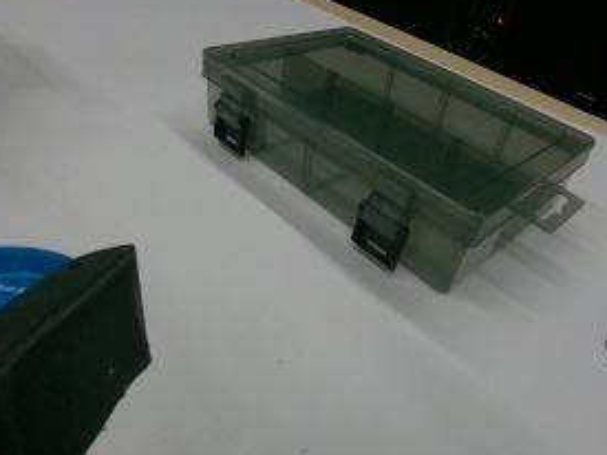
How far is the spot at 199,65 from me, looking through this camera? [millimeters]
about 392mm
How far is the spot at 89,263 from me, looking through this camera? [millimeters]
about 81mm
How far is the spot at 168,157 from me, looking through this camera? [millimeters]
about 284mm
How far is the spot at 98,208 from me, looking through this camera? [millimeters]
about 243mm
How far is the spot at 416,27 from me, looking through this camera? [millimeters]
about 1682mm
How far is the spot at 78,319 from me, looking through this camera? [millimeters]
about 69mm
